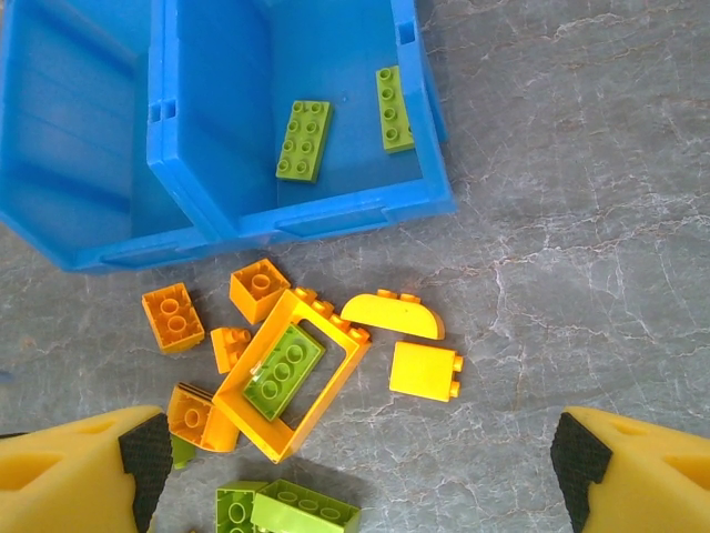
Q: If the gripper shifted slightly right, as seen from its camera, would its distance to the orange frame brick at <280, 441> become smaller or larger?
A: larger
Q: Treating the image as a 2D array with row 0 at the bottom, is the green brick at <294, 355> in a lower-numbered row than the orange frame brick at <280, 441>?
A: no
